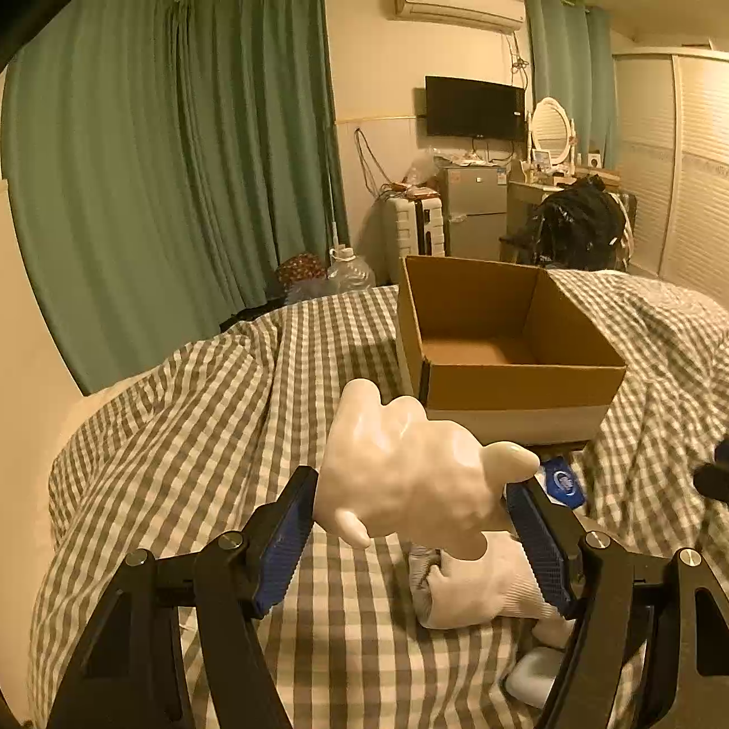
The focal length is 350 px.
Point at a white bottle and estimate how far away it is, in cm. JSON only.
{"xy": [349, 274], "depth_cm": 156.6}
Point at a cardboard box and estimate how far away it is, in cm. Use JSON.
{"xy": [498, 353], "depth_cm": 44.8}
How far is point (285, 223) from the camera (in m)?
1.96
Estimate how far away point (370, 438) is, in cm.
10.8
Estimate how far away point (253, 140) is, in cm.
153.1
